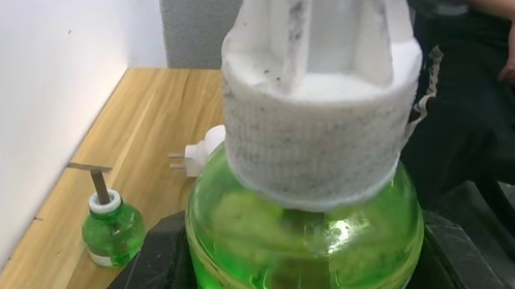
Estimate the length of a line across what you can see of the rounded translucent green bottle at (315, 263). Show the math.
Physical size ≈ 3.7 cm
Edge pixels: (190, 249), (410, 274)
Size in the image = √((410 - 190)² + (274 - 249)²) = 221 px
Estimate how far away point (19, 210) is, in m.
0.324
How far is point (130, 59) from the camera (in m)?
0.577
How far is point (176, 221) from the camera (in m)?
0.080
